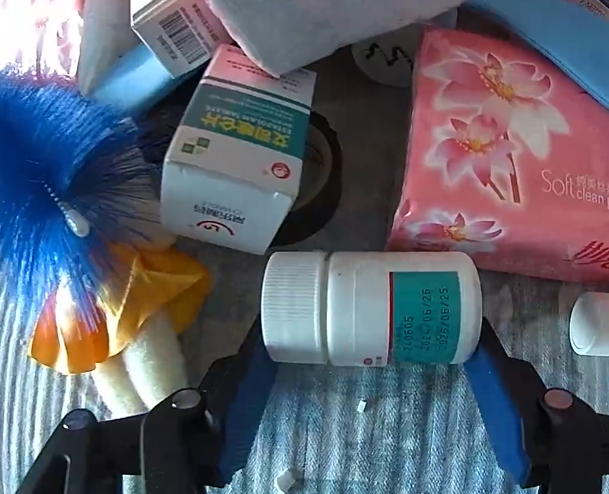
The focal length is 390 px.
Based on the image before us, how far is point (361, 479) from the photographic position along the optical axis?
0.386 ft

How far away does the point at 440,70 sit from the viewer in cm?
11.5

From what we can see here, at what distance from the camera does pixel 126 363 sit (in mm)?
118

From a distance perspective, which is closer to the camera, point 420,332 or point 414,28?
point 420,332

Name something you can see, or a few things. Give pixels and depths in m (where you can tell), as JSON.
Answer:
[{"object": "blue bristle brush", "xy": [33, 163]}, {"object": "teal label", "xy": [426, 318], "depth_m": 0.095}, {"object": "small doll", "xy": [135, 322], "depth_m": 0.113}]

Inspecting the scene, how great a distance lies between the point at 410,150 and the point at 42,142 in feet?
0.378

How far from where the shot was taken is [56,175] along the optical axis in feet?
0.331

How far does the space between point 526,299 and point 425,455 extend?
7.2 centimetres

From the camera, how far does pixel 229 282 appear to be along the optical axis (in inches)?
5.86

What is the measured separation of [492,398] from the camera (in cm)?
8.2

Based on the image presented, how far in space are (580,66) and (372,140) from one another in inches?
3.74

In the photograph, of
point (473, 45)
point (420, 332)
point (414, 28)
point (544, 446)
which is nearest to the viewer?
point (544, 446)

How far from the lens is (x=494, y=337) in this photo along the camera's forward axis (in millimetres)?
97

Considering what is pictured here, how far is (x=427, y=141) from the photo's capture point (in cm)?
10.7

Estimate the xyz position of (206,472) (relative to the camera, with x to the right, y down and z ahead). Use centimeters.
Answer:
(-2.2, 4.6, 6.9)

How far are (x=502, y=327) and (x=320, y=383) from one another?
7.1 cm

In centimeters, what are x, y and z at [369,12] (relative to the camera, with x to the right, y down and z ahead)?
(1.7, -7.0, 10.1)

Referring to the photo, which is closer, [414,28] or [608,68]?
[608,68]
